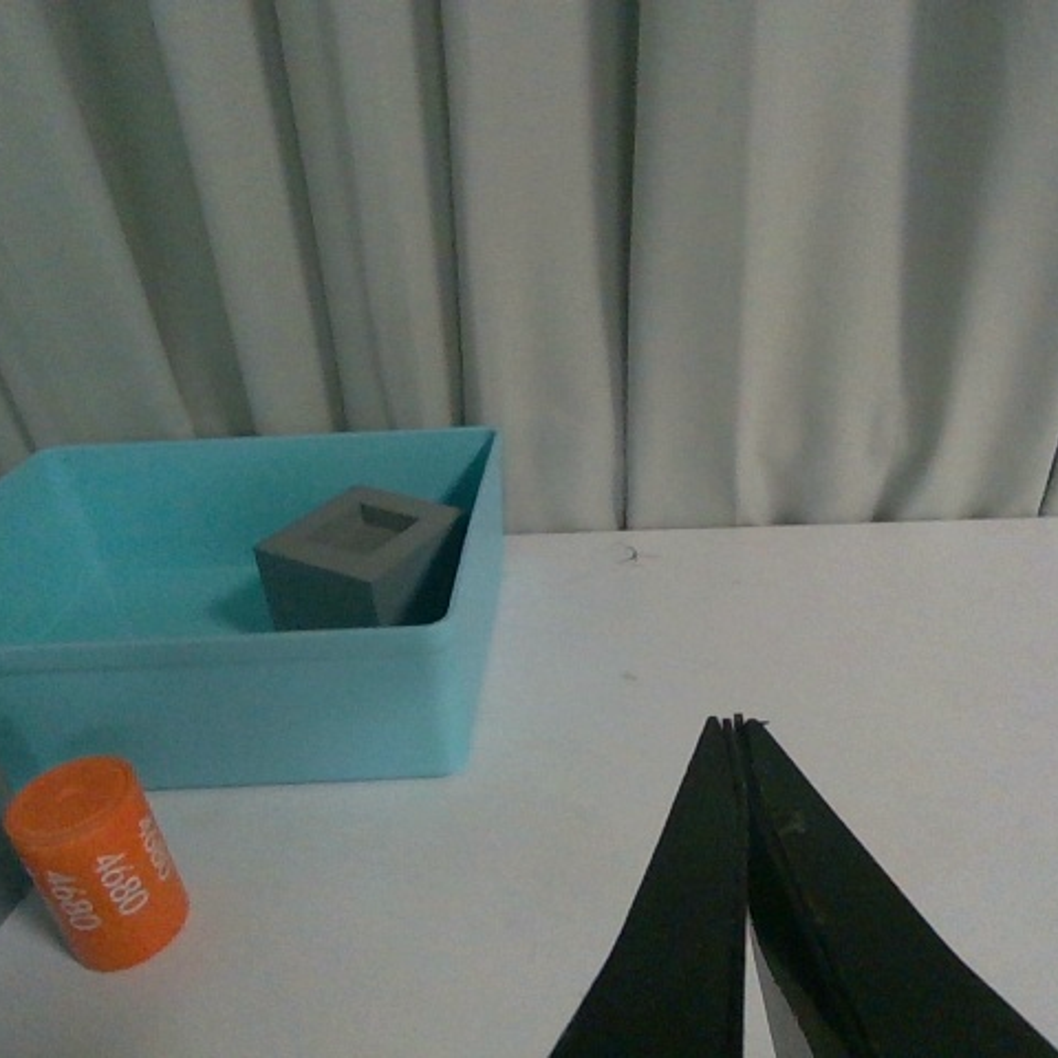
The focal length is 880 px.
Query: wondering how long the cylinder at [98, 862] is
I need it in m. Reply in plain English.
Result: Lengthwise, the cylinder at [98, 862] comes in at around 0.092 m.
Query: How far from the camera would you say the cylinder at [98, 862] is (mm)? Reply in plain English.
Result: In camera coordinates, the cylinder at [98, 862] has a depth of 340 mm.
